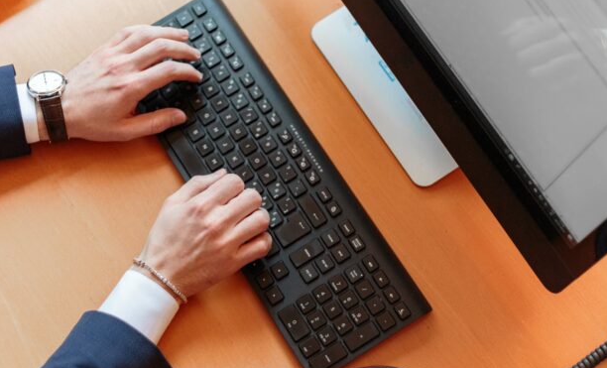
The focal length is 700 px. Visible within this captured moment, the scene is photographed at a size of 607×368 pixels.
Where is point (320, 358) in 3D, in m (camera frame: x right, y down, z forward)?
(0.02, 0.18, 0.71)

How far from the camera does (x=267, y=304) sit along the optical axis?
73 cm

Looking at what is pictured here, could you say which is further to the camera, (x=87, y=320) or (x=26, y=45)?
(x=26, y=45)

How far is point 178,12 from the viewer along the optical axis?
827 mm

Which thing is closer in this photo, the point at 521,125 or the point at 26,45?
the point at 521,125

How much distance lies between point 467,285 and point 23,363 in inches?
18.7

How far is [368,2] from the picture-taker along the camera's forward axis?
0.73m

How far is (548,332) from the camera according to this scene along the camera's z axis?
0.75 m

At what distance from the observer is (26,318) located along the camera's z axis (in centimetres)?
72

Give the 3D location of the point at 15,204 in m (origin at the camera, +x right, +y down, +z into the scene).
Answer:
(-0.32, 0.02, 0.76)

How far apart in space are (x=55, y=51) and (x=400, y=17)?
41 cm

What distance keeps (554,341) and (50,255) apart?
0.54 m

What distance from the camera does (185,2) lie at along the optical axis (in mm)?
850

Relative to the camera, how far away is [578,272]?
622mm

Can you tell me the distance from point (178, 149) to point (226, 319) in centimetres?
20

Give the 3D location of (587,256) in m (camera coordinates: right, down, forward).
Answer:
(0.24, 0.06, 0.61)

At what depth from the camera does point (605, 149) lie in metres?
0.56

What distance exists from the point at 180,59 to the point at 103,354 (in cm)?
34

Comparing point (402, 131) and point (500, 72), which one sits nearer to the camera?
point (500, 72)

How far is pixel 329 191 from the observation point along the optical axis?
76 cm

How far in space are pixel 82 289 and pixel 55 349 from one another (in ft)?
0.22
